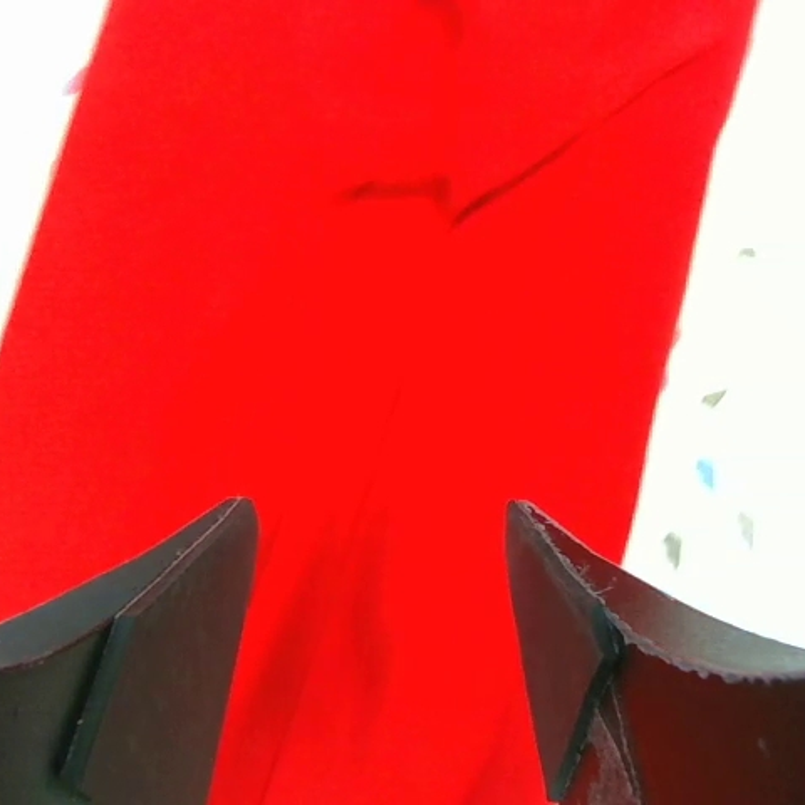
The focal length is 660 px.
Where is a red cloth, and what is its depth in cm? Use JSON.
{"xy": [361, 252], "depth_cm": 24.1}
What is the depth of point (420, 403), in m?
0.240
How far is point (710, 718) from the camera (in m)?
0.050
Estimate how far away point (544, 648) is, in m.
0.108
